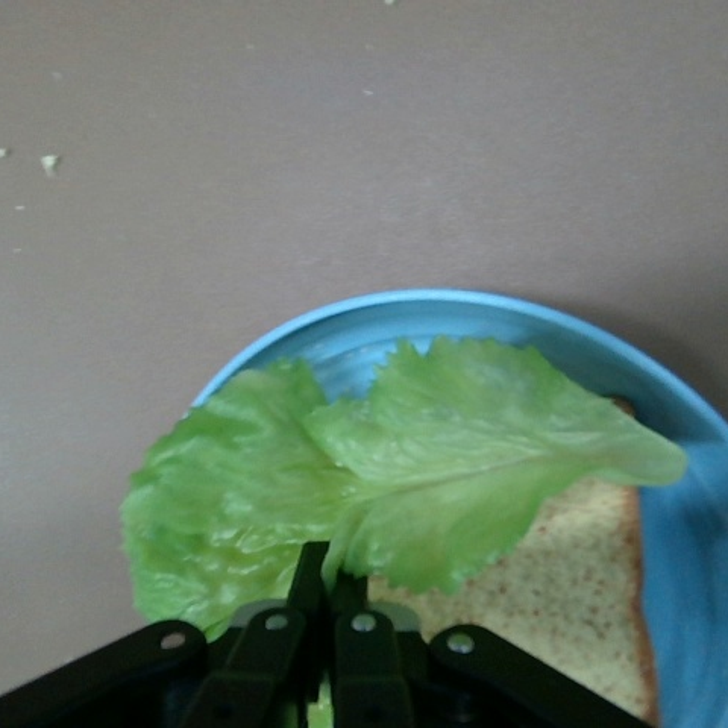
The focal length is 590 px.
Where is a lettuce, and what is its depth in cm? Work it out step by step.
Location: (425, 476)
Edges: (123, 522), (637, 424)
Size in pixels = √((637 - 123)² + (522 - 424)²) = 523 px
True size ≈ 14.3 cm
Distance = focal length × true size / size in pixels = 590 × 14.3 / 523 = 16.1 cm
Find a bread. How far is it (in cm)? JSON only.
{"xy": [563, 598], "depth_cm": 16.4}
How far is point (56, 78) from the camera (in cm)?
22.2
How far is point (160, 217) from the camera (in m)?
0.215
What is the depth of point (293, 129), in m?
0.194
